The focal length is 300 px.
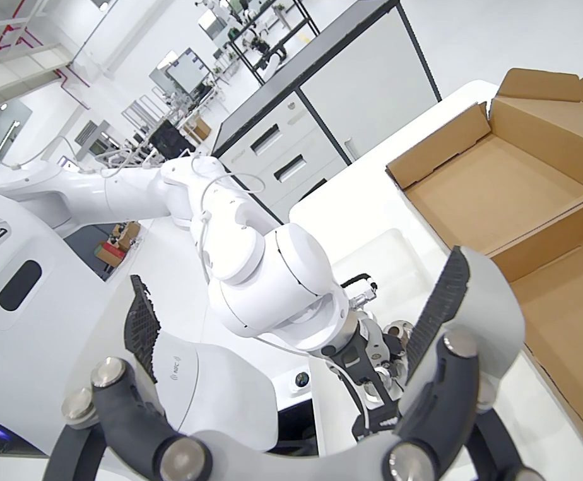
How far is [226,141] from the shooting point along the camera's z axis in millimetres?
1043

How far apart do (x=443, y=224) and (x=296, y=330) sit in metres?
0.371

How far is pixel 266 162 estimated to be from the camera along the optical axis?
111.2 centimetres

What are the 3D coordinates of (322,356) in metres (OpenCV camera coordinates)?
(0.027, 0.116, 0.297)

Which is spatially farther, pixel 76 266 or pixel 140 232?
pixel 140 232

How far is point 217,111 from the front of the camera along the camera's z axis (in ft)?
17.191

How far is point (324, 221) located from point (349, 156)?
18.01 inches

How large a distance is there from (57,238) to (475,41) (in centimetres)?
303.1

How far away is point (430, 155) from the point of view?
1.995 feet

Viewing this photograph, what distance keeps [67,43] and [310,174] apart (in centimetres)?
688.0

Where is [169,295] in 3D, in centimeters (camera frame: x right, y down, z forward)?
(-134.7, 59.3, 325.2)

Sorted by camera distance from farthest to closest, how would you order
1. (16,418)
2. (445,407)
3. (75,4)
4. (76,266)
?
(75,4)
(76,266)
(16,418)
(445,407)

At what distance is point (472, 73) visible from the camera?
6.797ft

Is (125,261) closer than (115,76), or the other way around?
(125,261)

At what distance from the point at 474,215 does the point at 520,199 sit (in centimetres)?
7.1

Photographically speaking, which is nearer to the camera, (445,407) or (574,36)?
(445,407)

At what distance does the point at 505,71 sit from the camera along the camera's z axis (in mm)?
1838

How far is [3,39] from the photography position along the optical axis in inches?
197.24

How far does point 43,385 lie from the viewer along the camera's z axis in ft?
1.005

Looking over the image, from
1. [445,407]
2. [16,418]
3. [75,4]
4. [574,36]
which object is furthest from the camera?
[75,4]

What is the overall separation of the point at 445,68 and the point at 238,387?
9.142ft

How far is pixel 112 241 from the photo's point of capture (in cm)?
526.5

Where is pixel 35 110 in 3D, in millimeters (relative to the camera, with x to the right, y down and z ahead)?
(-4651, -2346, 5462)
